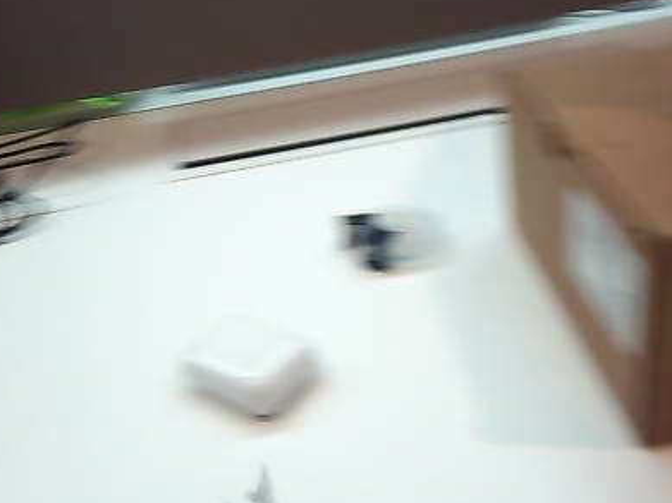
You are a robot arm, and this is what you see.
Input: What's the z-distance of the small white oval case at <250, 368> from the camera?
Output: 12.8 inches
Input: Pick the farther one: pixel <320, 30> or pixel <172, 436>.
Output: Pixel <320, 30>
Input: Tell me the distance between the camera and pixel <449, 107>.
Output: 23.7 inches
Input: I want the one farther from the camera, pixel <619, 426> or pixel <26, 174>.
Output: Pixel <26, 174>
Input: Which is at less depth: pixel <500, 387> or pixel <201, 121>?
Output: Pixel <500, 387>
